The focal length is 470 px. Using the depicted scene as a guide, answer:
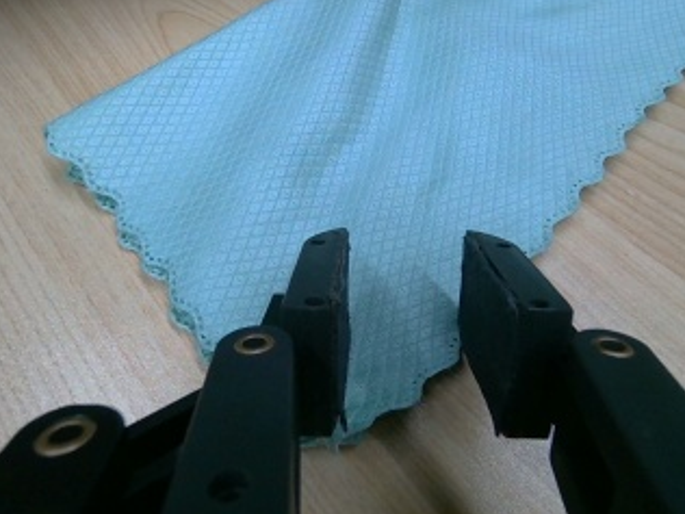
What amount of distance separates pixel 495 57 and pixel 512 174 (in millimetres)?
49

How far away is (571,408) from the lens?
0.065 meters

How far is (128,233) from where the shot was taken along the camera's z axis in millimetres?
126

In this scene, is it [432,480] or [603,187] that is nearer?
[432,480]

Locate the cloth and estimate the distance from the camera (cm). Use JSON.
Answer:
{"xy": [386, 135], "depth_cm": 13.9}

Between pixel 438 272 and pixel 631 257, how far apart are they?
5.4 centimetres

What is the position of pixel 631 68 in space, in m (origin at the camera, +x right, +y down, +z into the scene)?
(0.097, -0.064, 0.152)

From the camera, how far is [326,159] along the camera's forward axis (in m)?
0.134

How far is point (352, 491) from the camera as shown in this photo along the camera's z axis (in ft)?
0.307

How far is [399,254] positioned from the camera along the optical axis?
0.354 feet

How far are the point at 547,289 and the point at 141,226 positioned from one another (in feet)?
0.332

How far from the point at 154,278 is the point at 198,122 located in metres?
0.050

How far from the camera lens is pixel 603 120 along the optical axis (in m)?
0.139

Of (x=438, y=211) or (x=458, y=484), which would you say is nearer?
(x=458, y=484)

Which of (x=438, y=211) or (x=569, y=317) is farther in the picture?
(x=438, y=211)

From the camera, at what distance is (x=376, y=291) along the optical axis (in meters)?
0.107

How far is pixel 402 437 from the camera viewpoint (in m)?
0.098

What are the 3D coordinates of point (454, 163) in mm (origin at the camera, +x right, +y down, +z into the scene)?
(32, -27, 134)
